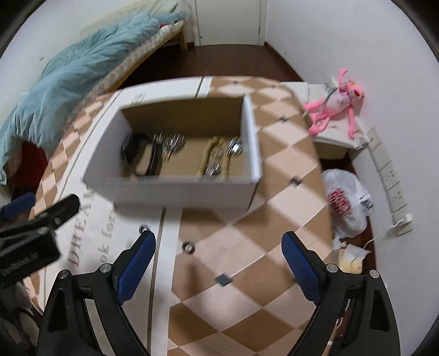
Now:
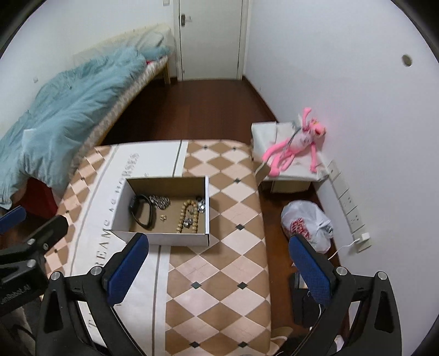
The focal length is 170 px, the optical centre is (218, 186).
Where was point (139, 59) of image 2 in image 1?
[152, 21]
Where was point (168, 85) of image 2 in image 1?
[185, 51]
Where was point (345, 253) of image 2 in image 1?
[382, 235]
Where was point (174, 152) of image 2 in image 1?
[193, 87]
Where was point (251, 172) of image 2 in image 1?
[299, 114]
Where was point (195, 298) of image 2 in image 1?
[222, 302]
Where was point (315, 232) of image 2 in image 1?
[356, 206]
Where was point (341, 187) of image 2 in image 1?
[382, 158]
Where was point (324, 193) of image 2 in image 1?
[361, 164]
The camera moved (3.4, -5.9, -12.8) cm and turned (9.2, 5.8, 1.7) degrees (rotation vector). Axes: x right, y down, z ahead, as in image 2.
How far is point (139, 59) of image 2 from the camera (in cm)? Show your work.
Same point in image 1: (152, 21)
Lens distortion: too large to triangulate
Depth by eye: about 102.5 cm
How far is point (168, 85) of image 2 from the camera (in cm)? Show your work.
Same point in image 1: (185, 51)
Lens distortion: too large to triangulate
Depth by eye: about 194.9 cm
